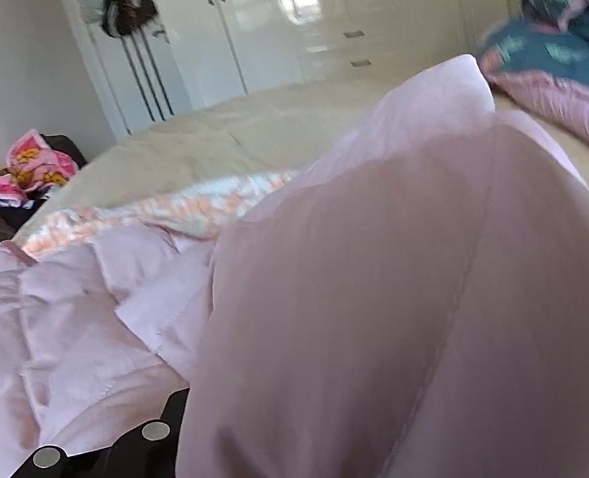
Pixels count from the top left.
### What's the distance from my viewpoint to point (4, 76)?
around 171.5 cm

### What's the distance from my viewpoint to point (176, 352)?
around 14.0 cm

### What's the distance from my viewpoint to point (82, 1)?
around 232.1 cm

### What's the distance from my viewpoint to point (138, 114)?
around 302.4 cm

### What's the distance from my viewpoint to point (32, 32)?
around 196.5 cm

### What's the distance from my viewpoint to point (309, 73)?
around 234.2 cm

